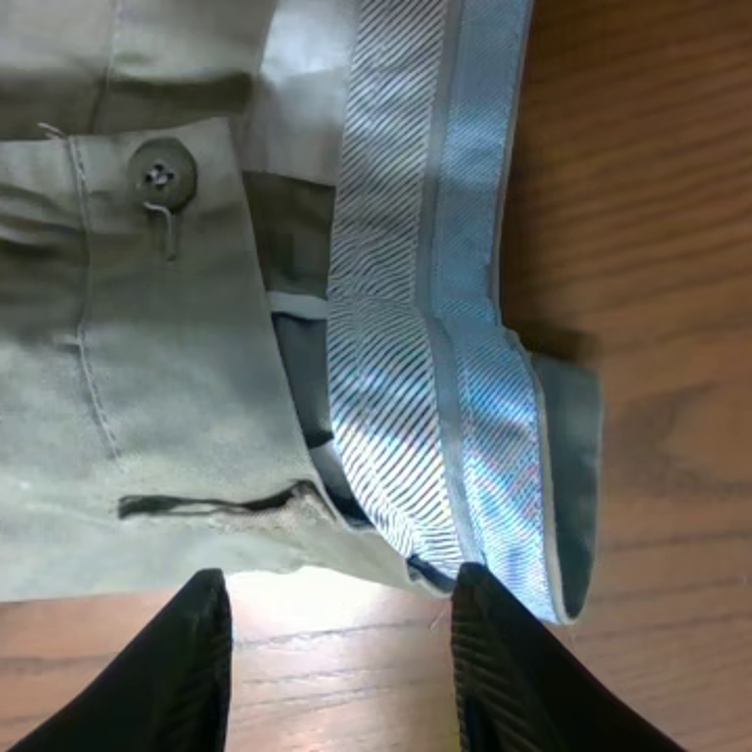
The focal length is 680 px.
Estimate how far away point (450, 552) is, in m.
0.166
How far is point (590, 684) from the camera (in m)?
0.062
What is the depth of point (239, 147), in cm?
16.9
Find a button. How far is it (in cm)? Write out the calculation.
Pixel: (163, 170)
Endpoints: (128, 174), (195, 174)
Size in pixels = 195 - 128 = 67 px
Actual size ≈ 1.7 cm
Distance from the camera = focal length × actual size / size in pixels = 680 × 1.7 / 67 = 17.3 cm
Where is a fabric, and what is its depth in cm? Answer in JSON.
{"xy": [42, 389], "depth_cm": 18.1}
